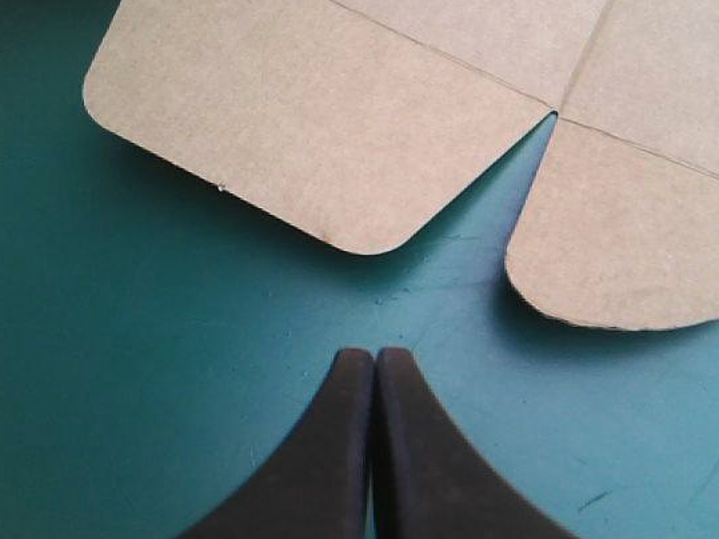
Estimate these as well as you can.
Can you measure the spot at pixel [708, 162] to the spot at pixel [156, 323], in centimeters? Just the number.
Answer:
21
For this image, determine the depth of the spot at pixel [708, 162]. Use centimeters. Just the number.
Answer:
24
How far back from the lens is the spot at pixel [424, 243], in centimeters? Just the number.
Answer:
24
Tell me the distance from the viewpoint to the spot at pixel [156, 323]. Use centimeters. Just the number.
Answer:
24
